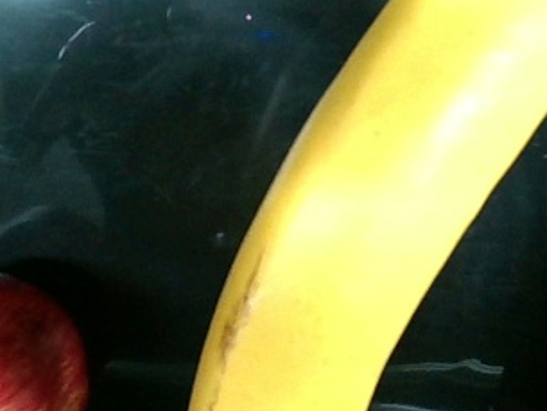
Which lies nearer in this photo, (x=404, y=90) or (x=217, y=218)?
(x=404, y=90)

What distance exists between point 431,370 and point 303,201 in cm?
16.2

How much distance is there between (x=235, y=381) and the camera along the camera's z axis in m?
0.13

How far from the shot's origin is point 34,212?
245 mm

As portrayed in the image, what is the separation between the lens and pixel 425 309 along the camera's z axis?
0.25 metres

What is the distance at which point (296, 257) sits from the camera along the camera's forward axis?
12.0cm

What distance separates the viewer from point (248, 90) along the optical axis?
232 millimetres

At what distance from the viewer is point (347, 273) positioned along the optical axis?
0.12 metres

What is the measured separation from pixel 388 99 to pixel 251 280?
40 millimetres

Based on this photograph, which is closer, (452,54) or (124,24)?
(452,54)

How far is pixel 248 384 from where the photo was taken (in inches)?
4.98

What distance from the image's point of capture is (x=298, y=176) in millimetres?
123

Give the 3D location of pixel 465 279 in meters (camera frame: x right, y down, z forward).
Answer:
(0.070, 0.027, 0.249)

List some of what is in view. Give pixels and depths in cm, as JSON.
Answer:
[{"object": "banana", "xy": [393, 232], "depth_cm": 11.8}, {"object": "glossy box floor", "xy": [54, 87], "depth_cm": 23.3}]

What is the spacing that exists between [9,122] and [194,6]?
73 millimetres

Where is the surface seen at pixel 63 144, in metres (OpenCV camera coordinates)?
(-0.070, -0.020, 0.238)

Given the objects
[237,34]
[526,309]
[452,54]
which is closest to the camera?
[452,54]

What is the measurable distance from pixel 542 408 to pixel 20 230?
0.20 meters
